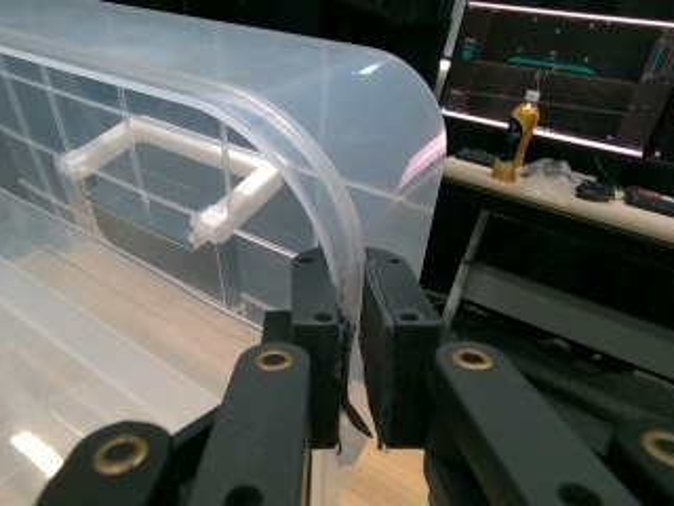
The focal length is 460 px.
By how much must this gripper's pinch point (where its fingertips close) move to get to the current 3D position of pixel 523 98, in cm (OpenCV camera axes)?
(55.2, -46.9, 128.3)

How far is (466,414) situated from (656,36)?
154.3cm

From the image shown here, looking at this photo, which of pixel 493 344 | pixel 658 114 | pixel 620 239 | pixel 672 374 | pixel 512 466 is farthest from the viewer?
pixel 493 344

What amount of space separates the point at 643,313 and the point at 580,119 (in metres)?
0.837

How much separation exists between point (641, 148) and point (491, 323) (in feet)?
2.975

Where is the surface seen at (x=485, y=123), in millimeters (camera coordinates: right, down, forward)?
(463, -406, 1463)

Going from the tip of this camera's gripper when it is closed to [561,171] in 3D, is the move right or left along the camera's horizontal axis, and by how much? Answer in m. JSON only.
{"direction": "right", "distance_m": 0.543}

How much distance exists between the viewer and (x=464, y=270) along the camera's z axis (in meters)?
1.612

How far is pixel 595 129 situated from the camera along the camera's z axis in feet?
4.428

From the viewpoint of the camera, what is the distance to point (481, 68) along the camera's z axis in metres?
1.418

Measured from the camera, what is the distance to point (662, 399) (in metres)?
1.745

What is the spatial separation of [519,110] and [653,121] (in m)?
0.449

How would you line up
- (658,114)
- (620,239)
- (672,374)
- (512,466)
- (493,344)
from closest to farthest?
(512,466) → (620,239) → (658,114) → (672,374) → (493,344)

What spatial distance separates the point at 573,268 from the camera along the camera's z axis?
5.706 feet

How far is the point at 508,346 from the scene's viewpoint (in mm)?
1872

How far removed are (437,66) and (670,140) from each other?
27.48 inches

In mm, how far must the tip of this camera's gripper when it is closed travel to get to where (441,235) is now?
1907

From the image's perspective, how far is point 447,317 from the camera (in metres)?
1.693

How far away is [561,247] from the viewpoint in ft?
5.646

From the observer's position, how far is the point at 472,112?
4.824ft

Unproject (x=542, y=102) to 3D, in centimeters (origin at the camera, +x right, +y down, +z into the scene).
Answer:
(60.1, -44.3, 137.9)

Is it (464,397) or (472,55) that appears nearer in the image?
(464,397)

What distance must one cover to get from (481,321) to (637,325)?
2.033 feet

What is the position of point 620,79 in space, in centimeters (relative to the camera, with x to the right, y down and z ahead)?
(77.1, -47.5, 129.1)

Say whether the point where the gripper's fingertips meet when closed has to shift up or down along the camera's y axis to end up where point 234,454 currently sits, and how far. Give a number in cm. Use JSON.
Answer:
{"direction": "down", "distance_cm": 1.7}

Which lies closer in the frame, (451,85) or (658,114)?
(658,114)

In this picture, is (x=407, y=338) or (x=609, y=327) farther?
(x=609, y=327)
